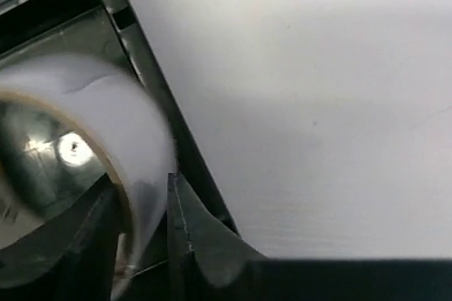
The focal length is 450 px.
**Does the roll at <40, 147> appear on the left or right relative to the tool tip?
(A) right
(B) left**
(B)

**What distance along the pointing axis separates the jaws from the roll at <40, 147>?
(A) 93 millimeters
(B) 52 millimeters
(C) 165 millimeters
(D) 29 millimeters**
(B)

